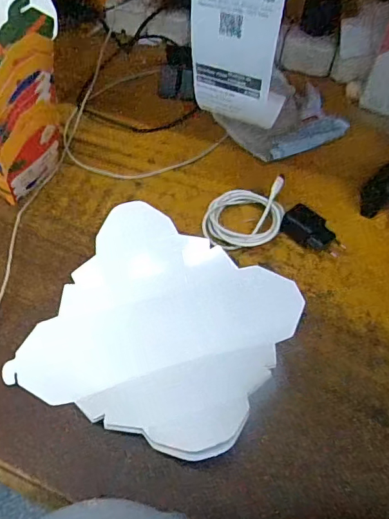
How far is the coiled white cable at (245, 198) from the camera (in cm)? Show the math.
Edges: (202, 232), (283, 207)
Physical size ≈ 10.3 cm
Size in the image = √((283 − 202)² + (232 − 207)²) = 85 px
Focal length ≈ 460 px
Distance = focal length × physical size / size in the image = 460 × 10.3 / 85 = 55.7 cm
